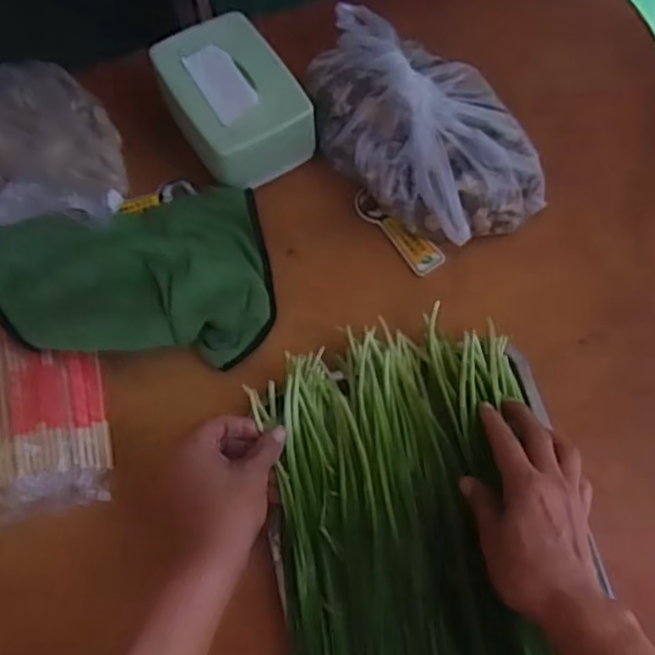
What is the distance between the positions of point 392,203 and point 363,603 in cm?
35.9

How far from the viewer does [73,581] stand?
1.840ft

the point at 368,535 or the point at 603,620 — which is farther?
the point at 368,535

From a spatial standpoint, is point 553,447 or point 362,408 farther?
point 362,408

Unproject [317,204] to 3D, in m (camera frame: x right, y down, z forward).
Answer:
(-0.010, -0.125, 0.695)

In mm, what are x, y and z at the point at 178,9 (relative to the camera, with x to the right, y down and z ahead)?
(-228, -488, 1074)

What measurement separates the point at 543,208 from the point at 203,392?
1.265ft

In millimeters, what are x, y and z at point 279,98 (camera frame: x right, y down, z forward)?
(-45, -218, 658)

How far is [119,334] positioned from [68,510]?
155 millimetres

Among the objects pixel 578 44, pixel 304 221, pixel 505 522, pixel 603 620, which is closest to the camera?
pixel 603 620

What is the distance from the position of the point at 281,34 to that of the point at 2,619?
0.648 m

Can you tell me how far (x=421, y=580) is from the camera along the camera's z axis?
19.81 inches

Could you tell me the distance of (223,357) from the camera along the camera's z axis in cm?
61.4

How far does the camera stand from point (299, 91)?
2.169 ft

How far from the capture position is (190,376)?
2.010 feet

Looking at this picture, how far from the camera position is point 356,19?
2.366ft

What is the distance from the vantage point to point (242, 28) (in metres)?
0.707

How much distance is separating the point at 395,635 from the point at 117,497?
0.262 metres

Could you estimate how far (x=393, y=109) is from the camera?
64.5 centimetres

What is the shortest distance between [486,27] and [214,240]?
0.450 m

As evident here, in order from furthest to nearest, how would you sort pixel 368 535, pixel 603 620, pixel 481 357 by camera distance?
pixel 481 357
pixel 368 535
pixel 603 620

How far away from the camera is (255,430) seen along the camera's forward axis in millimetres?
549

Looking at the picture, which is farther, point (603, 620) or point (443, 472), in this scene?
point (443, 472)
